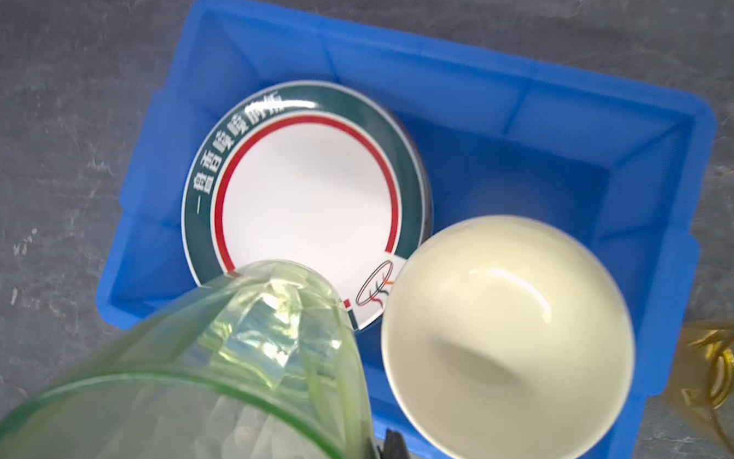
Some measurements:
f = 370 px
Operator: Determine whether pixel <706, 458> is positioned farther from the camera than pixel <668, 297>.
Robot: yes
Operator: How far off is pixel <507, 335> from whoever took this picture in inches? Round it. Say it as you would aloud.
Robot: nine inches
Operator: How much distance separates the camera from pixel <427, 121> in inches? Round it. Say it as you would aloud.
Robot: thirteen inches
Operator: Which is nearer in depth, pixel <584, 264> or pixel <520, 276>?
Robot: pixel <584, 264>
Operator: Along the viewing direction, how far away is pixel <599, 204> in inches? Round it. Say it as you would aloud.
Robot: twelve inches
